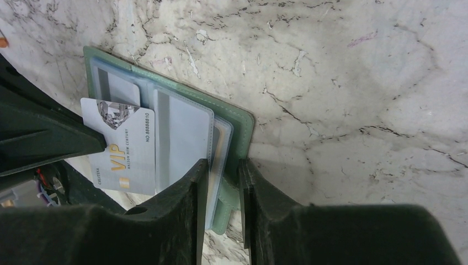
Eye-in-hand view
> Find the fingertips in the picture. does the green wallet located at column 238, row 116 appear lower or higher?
higher
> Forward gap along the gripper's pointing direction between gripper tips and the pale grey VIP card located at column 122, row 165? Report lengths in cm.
2.4cm
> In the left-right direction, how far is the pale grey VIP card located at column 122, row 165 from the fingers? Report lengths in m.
0.085m left
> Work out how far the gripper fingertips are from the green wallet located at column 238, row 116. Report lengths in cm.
3.1cm
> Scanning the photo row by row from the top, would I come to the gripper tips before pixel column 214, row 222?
yes
